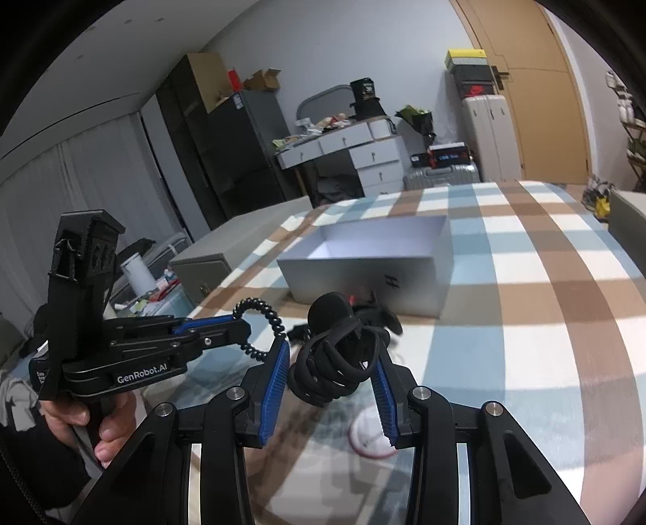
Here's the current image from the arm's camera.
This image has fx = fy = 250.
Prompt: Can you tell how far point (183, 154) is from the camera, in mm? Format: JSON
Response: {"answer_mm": 2253}

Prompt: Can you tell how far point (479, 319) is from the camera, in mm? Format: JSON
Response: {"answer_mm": 190}

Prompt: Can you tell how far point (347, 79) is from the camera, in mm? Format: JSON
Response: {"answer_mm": 1606}

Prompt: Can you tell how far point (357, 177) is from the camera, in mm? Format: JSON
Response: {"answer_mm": 1992}

